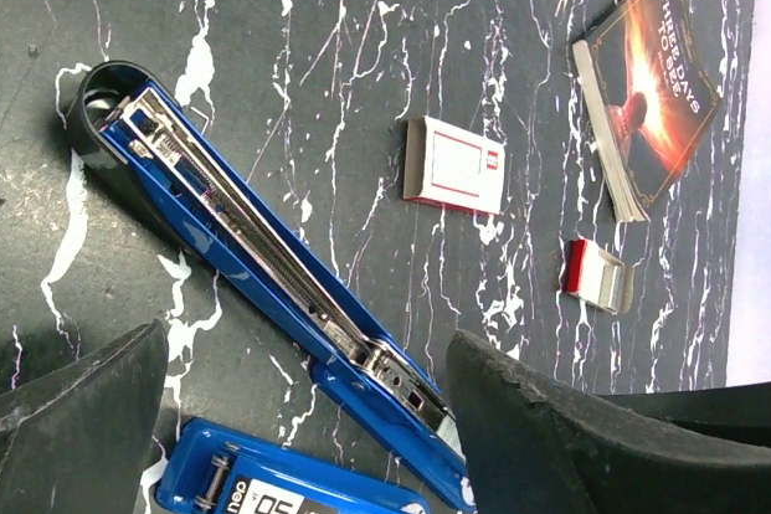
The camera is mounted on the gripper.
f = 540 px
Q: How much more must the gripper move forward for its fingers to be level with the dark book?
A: 30.2 cm
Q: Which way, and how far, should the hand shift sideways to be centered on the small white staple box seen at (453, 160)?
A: 7.4 cm to the right
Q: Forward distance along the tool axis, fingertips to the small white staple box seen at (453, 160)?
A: 13.3 cm
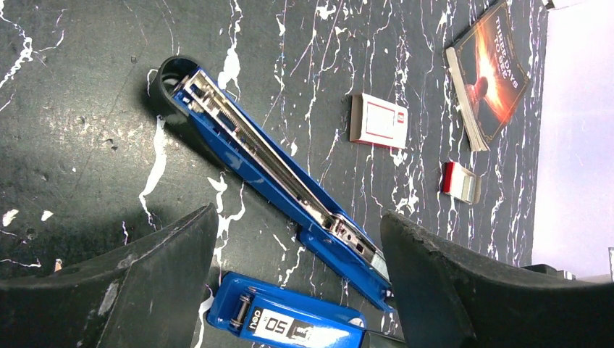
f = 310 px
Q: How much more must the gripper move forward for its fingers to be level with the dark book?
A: 30.4 cm
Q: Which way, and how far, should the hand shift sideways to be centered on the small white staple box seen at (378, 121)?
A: 6.8 cm to the right
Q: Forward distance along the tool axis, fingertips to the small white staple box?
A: 12.7 cm
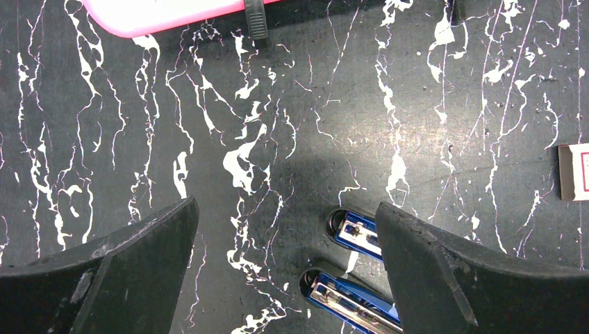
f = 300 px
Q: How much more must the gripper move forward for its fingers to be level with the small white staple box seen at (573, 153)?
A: 5.5 cm
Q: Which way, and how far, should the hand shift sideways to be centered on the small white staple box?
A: 19.5 cm to the right
